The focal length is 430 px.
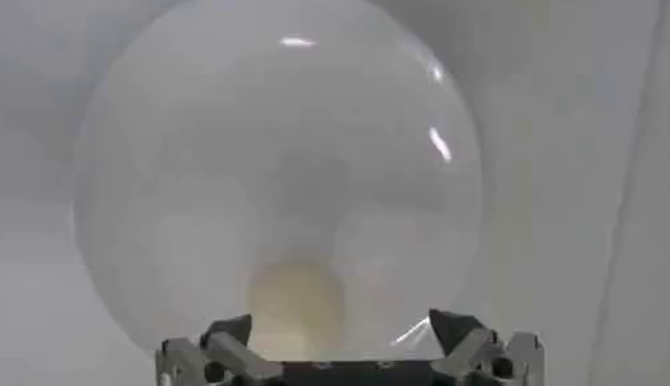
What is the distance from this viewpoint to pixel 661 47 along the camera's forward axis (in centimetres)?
42.3

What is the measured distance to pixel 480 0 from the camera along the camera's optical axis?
377 mm

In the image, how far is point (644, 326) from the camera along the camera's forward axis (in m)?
0.435

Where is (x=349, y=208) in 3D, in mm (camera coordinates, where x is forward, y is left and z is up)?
(356, -12, -13)

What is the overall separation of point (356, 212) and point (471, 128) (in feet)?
0.377

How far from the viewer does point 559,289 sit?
1.384 feet

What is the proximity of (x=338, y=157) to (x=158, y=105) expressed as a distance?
13.9 centimetres

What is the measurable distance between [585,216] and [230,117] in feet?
1.128

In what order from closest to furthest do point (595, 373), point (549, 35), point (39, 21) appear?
point (39, 21) < point (549, 35) < point (595, 373)

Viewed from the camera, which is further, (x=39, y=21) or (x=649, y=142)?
(x=649, y=142)

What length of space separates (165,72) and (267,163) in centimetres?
9.6

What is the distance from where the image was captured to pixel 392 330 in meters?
0.369

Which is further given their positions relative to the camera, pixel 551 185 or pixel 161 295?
pixel 551 185

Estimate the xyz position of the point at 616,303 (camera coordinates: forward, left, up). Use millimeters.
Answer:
(431, -282, -110)

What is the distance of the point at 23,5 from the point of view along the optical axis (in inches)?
11.54

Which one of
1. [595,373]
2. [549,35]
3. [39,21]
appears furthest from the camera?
[595,373]

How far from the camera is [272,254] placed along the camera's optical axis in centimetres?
34.1

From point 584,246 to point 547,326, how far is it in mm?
87

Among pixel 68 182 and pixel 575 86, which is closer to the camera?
pixel 68 182

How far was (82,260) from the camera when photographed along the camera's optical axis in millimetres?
289

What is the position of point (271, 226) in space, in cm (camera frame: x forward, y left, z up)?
(34.0, 5.0, -2.6)

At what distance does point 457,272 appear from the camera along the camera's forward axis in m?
0.374

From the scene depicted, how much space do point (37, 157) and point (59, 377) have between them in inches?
6.43
